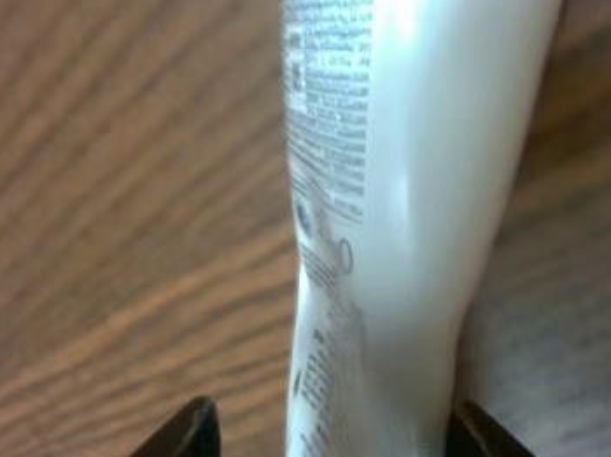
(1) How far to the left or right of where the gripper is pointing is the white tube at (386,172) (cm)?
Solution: 1.0cm to the right
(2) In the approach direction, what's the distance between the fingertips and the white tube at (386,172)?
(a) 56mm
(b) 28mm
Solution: (b)
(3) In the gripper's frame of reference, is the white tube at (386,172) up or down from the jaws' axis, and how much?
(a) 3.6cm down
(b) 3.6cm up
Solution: (b)
